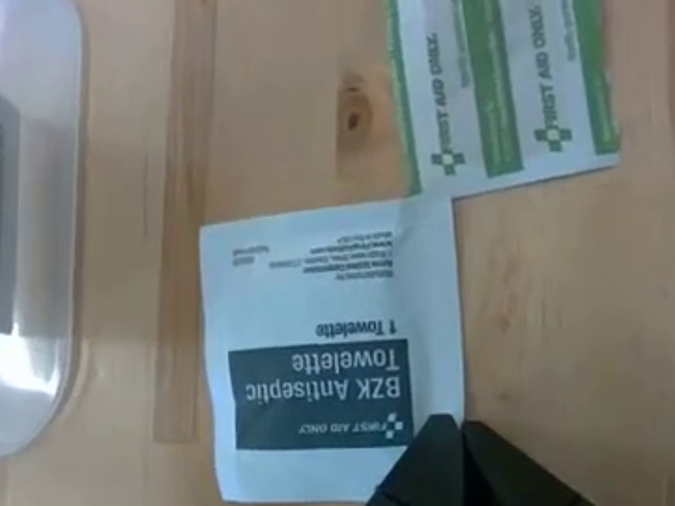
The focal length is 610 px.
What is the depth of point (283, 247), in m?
0.128
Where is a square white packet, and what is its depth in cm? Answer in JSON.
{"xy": [330, 281], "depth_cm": 12.4}
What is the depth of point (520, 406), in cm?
11.0
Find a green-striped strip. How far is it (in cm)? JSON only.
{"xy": [401, 86], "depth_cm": 12.3}
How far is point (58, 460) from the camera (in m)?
0.141
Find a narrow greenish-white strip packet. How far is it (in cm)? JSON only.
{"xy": [496, 58], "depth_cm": 11.7}
